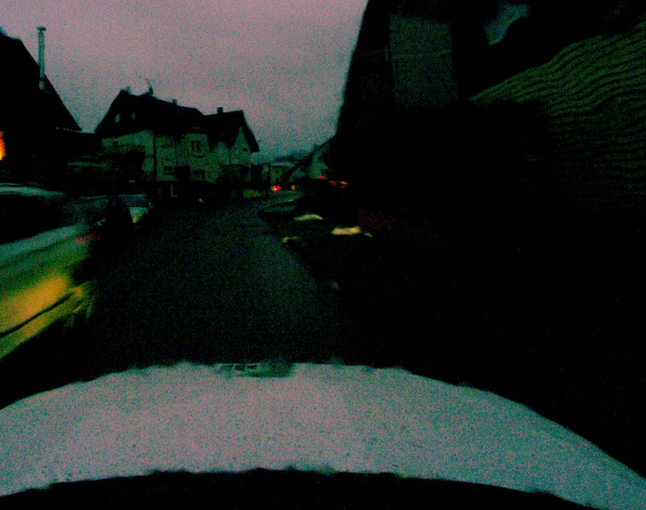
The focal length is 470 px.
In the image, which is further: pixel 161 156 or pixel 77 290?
pixel 161 156

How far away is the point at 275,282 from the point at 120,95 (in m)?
44.9

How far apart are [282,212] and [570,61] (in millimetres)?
19318

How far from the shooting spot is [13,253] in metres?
3.31

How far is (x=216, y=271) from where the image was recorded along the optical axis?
875 centimetres

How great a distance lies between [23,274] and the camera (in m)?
3.55

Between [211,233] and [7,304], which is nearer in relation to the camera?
[7,304]

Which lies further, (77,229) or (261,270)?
(261,270)

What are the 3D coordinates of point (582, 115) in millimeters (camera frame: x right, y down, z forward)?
(4169, -2288, 8177)

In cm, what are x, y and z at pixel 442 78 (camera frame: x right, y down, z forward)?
(516, -767, 2081)

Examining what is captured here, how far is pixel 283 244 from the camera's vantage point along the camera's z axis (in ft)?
42.5

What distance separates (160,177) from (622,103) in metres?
43.0

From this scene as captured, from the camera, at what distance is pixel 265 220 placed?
21385 mm

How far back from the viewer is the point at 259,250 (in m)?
11.8

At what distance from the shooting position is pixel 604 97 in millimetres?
7666

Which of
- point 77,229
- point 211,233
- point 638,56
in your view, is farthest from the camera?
point 211,233

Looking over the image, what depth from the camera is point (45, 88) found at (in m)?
17.7

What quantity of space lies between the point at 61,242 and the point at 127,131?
45664mm

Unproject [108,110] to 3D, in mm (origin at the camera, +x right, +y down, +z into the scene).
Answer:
(-22519, -14697, 44824)

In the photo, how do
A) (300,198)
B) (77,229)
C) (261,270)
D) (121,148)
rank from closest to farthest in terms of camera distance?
1. (77,229)
2. (261,270)
3. (300,198)
4. (121,148)

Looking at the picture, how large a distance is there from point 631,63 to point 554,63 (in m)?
1.59

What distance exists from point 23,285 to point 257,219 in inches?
788

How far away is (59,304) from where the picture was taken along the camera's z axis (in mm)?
4116
